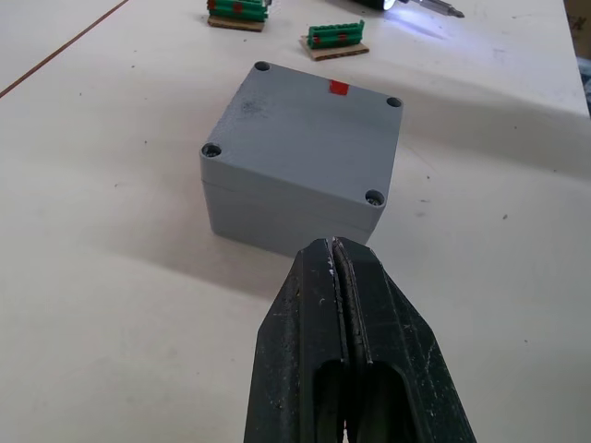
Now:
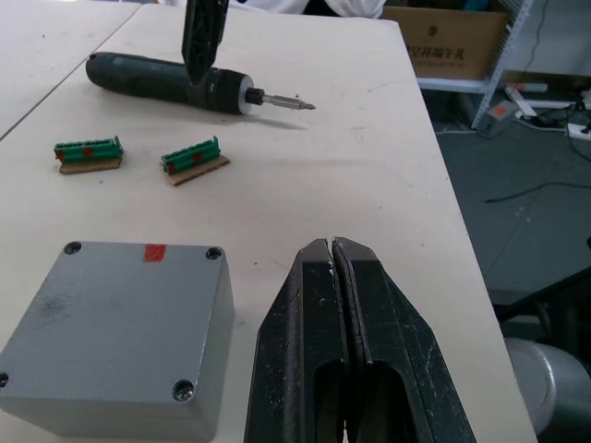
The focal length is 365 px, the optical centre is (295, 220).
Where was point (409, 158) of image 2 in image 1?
[549, 91]
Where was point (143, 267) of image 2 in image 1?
[329, 96]
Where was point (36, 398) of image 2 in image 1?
[247, 170]
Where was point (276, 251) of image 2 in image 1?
[410, 140]
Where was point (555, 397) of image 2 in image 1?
out of view
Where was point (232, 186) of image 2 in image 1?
[370, 74]
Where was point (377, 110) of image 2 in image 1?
[520, 37]
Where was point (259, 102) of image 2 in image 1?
[405, 1]
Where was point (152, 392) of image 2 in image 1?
[350, 191]
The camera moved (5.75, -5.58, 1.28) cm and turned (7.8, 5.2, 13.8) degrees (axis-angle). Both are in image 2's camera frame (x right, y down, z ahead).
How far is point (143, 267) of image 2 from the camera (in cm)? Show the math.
In image 1: (329, 96)
Lens distortion: small
Corrected for the turn = (329, 96) rotated by (-7.8, -5.2, -13.8) degrees = (272, 149)
Parallax in x = 272 - 143 = 129 px
Pixels from centre = 272 - 295 = -23 px
Depth = (focal length * move right - pixels from centre * move ahead) / parallax = (365 * 5.75 - (-23) * 1.28) / 129 = (2098.75 - (-29.44)) / 129 = 2128.19 / 129 = 16.5 cm
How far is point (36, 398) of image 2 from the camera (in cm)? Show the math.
In image 1: (247, 170)
Lens distortion: small
Corrected for the turn = (247, 170) rotated by (-7.8, -5.2, -13.8) degrees = (209, 236)
Parallax in x = 209 - 36 = 173 px
Pixels from centre = 209 - 295 = -86 px
Depth = (focal length * move right - pixels from centre * move ahead) / parallax = (365 * 5.75 - (-86) * 1.28) / 173 = (2098.75 - (-110.08)) / 173 = 2208.83 / 173 = 12.8 cm
